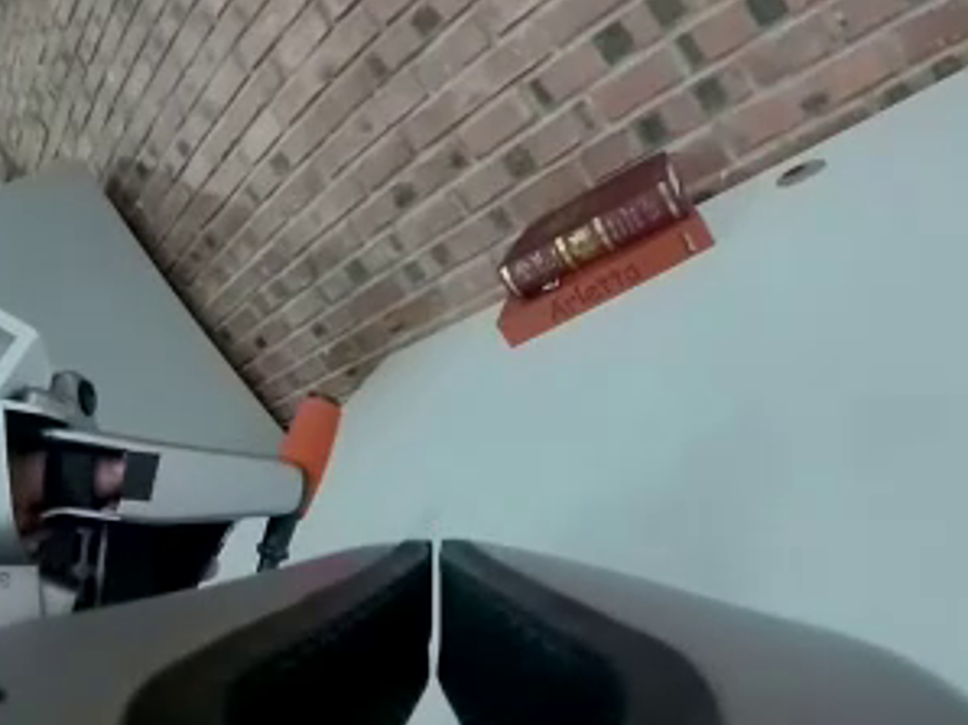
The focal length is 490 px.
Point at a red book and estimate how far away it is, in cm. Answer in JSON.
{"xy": [524, 316], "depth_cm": 55.4}
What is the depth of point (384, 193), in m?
0.783
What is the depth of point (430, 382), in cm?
66.6
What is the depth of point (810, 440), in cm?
20.8
